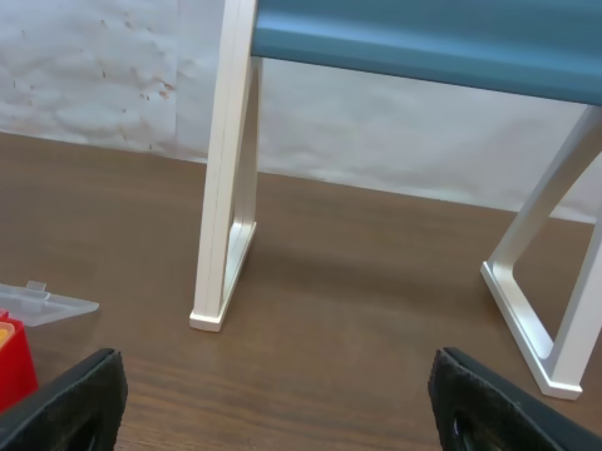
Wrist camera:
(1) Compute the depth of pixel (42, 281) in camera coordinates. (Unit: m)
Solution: Roughly 0.354 meters.
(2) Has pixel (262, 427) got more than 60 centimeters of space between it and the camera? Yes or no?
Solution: No.
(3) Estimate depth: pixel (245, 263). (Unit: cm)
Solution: Roughly 42.4 centimeters.
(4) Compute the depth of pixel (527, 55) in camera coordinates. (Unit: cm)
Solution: Roughly 27.6 centimeters.
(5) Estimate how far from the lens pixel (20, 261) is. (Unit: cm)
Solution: Roughly 37.2 centimeters.
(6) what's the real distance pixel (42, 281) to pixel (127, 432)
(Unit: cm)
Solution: Roughly 18.0 centimeters.
